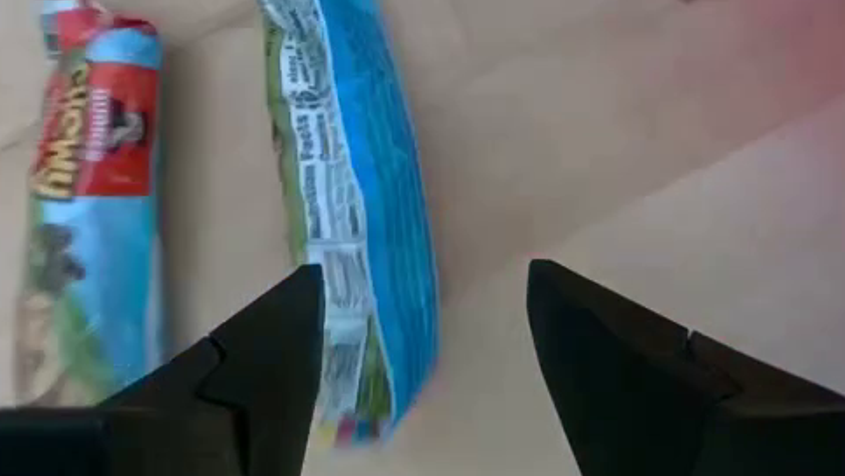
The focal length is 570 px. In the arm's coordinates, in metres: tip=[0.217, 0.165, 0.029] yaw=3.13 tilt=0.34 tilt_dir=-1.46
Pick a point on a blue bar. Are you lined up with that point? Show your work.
Blue bar: at (352, 210)
Going straight down, the gripper lands at: (419, 266)
Error right in the picture ≈ -0.014 m
Error up in the picture ≈ 0.013 m
Picture right, in the arm's axes = (cos(yaw), sin(yaw)) = (cos(3.13), sin(3.13)) = (-1.000, 0.012)
Picture up, in the arm's axes = (-sin(yaw), cos(yaw)) = (-0.012, -1.000)
Move = error right × picture right + error up × picture up = -0.014 × (-1.000, 0.012) + 0.013 × (-0.012, -1.000) = (0.014, -0.013) m
New position = tip + move = (0.217, 0.165) + (0.014, -0.013) = (0.231, 0.152) m
Length of the move = √(0.014² + (-0.013)²) = 0.019 m
Lined up (within 0.02 m)? 0.019 < 0.02, so yes
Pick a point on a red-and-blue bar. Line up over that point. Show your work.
Red-and-blue bar: at (86, 193)
Going straight down, the gripper lands at: (419, 266)
Error right in the picture ≈ -0.073 m
Error up in the picture ≈ 0.017 m
Picture right, in the arm's axes = (cos(yaw), sin(yaw)) = (cos(3.13), sin(3.13)) = (-1.000, 0.012)
Picture up, in the arm's axes = (-sin(yaw), cos(yaw)) = (-0.012, -1.000)
Move = error right × picture right + error up × picture up = -0.073 × (-1.000, 0.012) + 0.017 × (-0.012, -1.000) = (0.073, -0.018) m
New position = tip + move = (0.217, 0.165) + (0.073, -0.018) = (0.290, 0.147) m
Length of the move = √(0.073² + (-0.018)²) = 0.075 m
Lined up before the move (within 0.02 m)? 0.075 ≥ 0.02, so no
